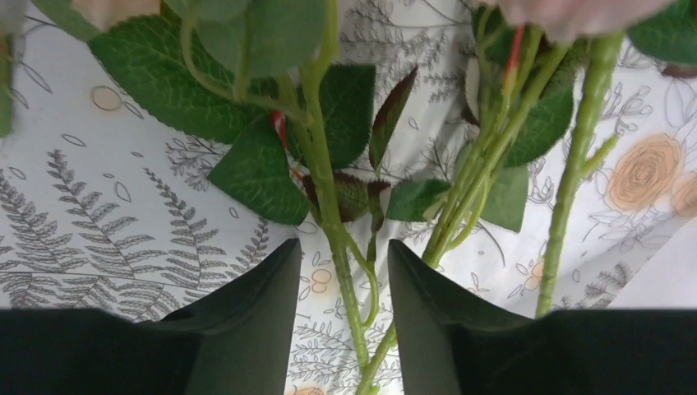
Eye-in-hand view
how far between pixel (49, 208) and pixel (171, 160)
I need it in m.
It comes to 0.047 m.

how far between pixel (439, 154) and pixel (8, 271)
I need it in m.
It comes to 0.173 m.

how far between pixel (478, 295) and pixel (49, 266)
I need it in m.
It comes to 0.192 m.

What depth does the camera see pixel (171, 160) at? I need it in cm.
Roughly 12.7 cm.

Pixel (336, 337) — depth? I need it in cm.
I'd estimate 18.0 cm.

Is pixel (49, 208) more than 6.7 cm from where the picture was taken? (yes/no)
Yes.

